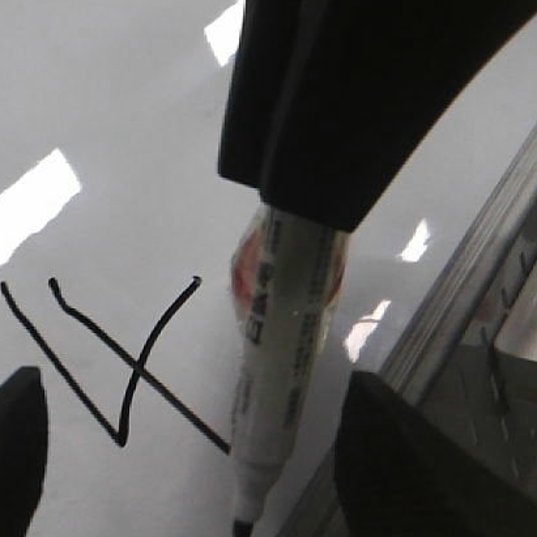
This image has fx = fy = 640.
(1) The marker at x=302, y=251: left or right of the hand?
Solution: right
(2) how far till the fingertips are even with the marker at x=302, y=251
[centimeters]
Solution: 2.3 centimeters
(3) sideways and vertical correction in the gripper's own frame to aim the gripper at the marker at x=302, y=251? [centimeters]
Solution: right by 2.3 centimeters; up by 2.2 centimeters
